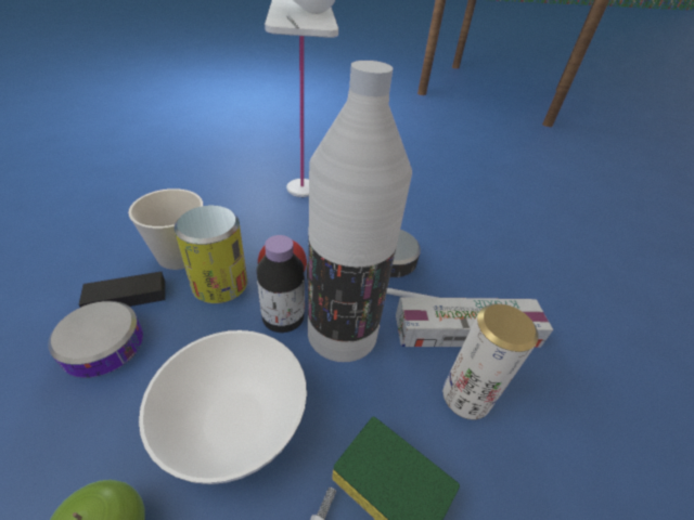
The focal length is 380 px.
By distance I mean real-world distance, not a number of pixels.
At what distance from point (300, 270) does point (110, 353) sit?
0.712 feet

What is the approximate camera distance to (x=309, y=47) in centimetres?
150.7

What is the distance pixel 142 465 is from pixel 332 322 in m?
0.219

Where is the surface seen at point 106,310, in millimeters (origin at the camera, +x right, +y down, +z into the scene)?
(-276, 58, 431)

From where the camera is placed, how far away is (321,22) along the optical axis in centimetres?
45.0

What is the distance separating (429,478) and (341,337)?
6.16 inches

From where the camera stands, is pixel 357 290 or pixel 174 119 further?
pixel 174 119

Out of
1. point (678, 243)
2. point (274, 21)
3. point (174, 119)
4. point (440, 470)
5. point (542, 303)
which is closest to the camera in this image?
point (440, 470)

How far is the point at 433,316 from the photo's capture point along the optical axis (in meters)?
0.457

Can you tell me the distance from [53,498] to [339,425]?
0.839 feet

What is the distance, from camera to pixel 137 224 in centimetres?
47.5

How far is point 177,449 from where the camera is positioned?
342mm

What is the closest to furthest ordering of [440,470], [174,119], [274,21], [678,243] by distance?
[440,470], [274,21], [678,243], [174,119]

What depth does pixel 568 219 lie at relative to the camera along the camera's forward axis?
71.2 centimetres

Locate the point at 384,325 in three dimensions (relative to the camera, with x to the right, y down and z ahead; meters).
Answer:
(0.049, 0.085, 0.490)

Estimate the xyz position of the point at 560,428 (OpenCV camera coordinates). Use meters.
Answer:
(0.229, 0.181, 0.404)

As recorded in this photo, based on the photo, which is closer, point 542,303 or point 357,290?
point 357,290

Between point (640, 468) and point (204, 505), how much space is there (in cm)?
42.4

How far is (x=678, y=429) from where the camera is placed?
1.357 ft

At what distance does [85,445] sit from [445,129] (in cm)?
96.2

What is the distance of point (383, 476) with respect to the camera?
328 mm

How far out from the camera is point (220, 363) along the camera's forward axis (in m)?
0.406
